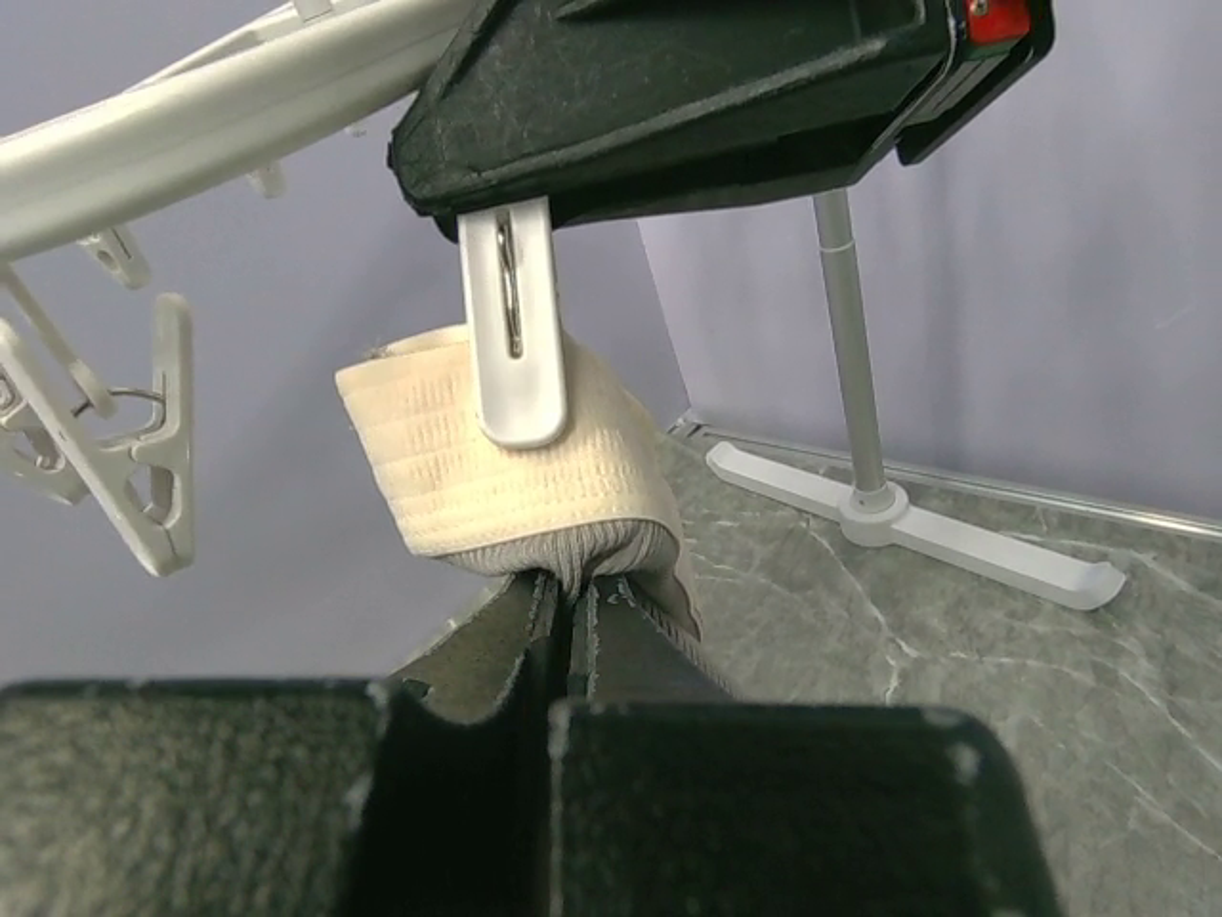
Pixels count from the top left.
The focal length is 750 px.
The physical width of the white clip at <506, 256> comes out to 1.4 centimeters.
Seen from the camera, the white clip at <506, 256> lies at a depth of 12.1 centimeters.
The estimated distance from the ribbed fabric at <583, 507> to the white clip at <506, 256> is 4.2 centimeters.
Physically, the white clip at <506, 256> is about 3.9 centimeters in length.
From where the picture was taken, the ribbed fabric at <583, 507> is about 11.7 centimeters away.
